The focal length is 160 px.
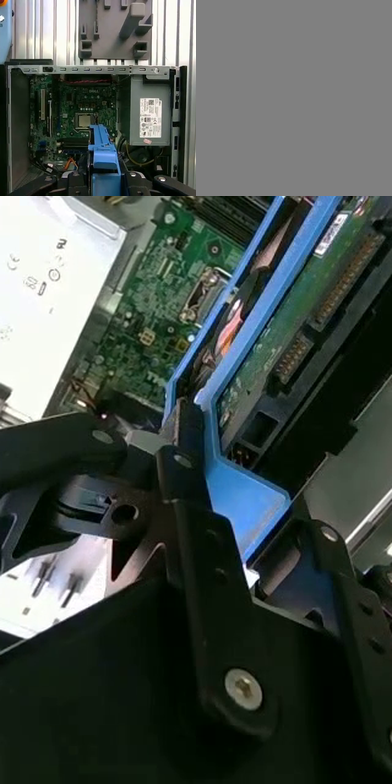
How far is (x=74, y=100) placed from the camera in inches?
17.89

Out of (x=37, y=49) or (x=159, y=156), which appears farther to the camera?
(x=37, y=49)

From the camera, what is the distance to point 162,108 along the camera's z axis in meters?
0.320

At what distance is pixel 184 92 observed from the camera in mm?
306

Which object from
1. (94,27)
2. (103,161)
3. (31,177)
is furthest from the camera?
(94,27)

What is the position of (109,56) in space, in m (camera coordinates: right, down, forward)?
(0.032, -0.119, 0.467)

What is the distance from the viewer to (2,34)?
42.0 centimetres

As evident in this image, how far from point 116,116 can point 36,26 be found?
34.7 centimetres

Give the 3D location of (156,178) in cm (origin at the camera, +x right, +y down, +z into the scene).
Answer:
(4.0, 5.5, 11.0)

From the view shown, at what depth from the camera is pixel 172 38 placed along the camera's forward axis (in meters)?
0.479

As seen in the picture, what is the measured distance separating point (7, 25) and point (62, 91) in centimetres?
22.9

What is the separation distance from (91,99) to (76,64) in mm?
113

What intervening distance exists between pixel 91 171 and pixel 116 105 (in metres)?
0.343

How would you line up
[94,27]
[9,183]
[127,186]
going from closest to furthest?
[127,186] → [9,183] → [94,27]

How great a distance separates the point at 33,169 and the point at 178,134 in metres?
0.382

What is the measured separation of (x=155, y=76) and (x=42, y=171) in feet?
1.229

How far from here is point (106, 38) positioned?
1.527 feet

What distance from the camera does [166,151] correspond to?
0.342 meters

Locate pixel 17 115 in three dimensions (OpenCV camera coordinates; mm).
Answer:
(-178, 39, 349)

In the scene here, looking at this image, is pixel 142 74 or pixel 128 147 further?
pixel 128 147

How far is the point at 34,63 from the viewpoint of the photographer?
313 millimetres

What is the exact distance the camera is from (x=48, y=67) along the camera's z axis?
11.66 inches

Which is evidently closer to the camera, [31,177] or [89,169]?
[89,169]
